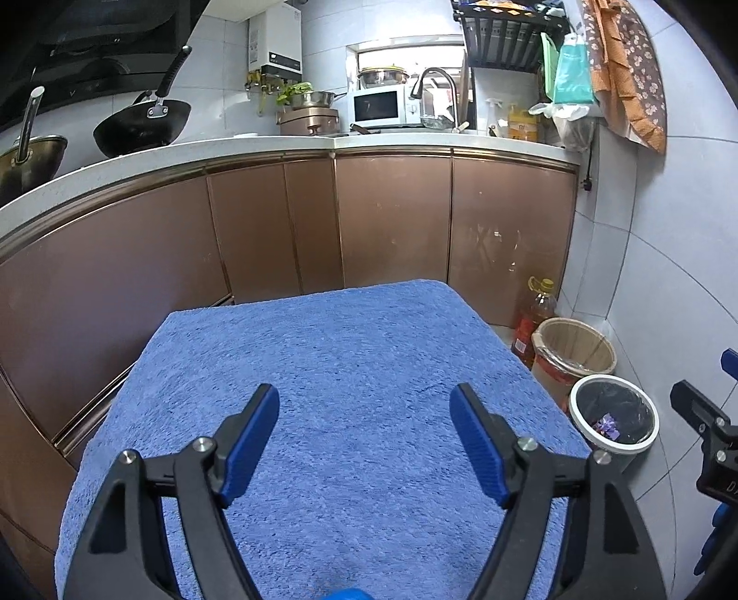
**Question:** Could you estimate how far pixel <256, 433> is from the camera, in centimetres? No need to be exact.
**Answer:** About 9 centimetres

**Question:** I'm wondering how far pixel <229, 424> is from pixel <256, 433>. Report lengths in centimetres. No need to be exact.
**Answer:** About 1 centimetre

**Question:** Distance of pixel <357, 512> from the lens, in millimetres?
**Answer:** About 193 millimetres

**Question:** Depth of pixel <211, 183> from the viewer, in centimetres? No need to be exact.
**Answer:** About 53 centimetres

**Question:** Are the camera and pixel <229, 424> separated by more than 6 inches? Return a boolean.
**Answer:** False

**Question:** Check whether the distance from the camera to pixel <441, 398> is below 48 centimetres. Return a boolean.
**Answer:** True

